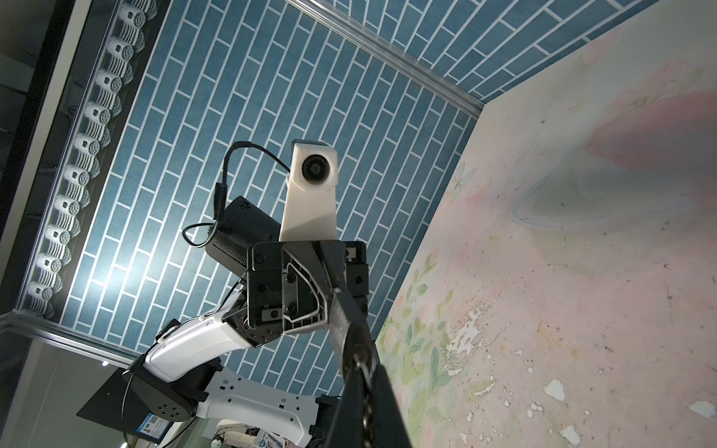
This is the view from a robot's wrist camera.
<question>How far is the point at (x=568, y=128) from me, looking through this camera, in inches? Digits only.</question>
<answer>14.9</answer>
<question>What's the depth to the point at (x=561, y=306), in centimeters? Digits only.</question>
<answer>28.3</answer>
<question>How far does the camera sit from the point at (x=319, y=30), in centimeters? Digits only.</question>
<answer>66.8</answer>
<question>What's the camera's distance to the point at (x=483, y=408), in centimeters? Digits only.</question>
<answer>32.3</answer>
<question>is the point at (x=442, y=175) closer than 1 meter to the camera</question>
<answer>yes</answer>
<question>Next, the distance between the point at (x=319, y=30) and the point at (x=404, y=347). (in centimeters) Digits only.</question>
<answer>77.9</answer>
